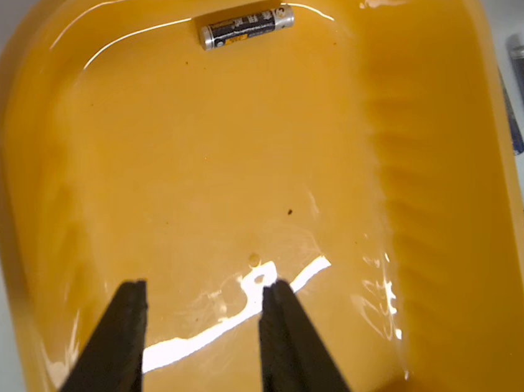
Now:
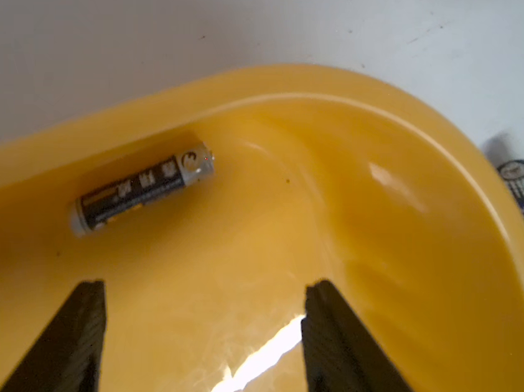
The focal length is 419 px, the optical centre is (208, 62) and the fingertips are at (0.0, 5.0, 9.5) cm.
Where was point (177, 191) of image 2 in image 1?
[269, 32]
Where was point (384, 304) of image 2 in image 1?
[390, 122]
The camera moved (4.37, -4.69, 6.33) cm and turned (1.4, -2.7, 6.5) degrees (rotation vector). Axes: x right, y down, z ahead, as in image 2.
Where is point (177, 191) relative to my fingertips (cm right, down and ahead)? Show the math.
Same point in image 1: (269, 32)
Lens distortion: small
Without the rotation = (269, 32) rotated by (-1.4, 2.7, -6.5) degrees = (286, 34)
Parallax in y = 34 - 191 = -157 px
Pixels from centre = 34 - 62 = -28 px
Depth = (focal length × move down - pixels from centre × move ahead) / parallax = (419 × (-4.69) - (-28) × 6.33) / (-157) = (-1965.11 - (-177.24)) / (-157) = -1787.87 / (-157) = 11.4 cm
Right of the camera ≈ -0.8 cm
Down from the camera ≈ 3.3 cm
Offset = (right, down, depth) - fingertips = (-0.8, 3.3, 11.4) - (0.0, 5.0, 9.5) = (-0.8, -1.7, 1.9) cm
Between the fingers? no
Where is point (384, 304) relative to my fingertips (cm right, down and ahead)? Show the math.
Same point in image 1: (390, 122)
Lens distortion: small
Without the rotation = (390, 122) rotated by (-1.4, 2.7, -6.5) degrees = (421, 111)
Parallax in y = 111 - 304 = -193 px
Pixels from centre = 111 - 62 = 49 px
Depth = (focal length × move down - pixels from centre × move ahead) / parallax = (419 × (-4.69) - 49 × 6.33) / (-193) = (-1965.11 - 310.17) / (-193) = -2275.28 / (-193) = 11.8 cm
Right of the camera ≈ 5.0 cm
Down from the camera ≈ 6.4 cm
Offset = (right, down, depth) - fingertips = (5.0, 6.4, 11.8) - (0.0, 5.0, 9.5) = (5.0, 1.4, 2.3) cm
Between the fingers? no
